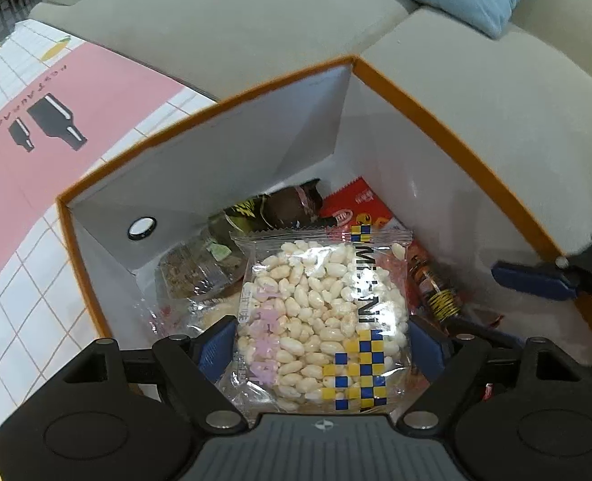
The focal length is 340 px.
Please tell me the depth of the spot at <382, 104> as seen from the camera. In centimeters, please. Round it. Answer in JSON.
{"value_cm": 21}
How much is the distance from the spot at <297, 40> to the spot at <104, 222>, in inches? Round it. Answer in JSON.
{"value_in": 14}
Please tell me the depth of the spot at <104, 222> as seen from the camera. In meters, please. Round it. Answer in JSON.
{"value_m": 0.18}
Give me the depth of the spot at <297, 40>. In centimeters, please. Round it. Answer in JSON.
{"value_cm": 39}
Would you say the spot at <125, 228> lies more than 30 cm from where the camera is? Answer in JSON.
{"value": false}
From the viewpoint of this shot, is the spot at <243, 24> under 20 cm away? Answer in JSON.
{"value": false}
